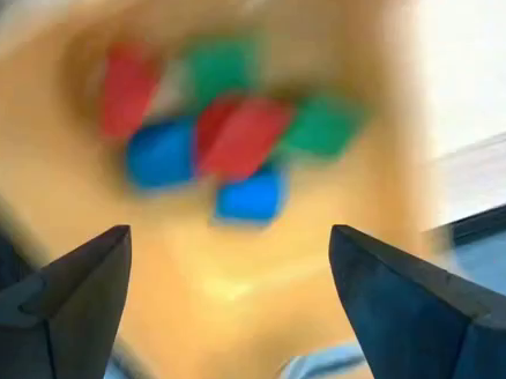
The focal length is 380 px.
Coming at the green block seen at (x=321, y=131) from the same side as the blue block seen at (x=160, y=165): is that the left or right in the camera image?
left
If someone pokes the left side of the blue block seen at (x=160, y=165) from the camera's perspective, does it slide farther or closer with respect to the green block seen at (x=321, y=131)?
closer
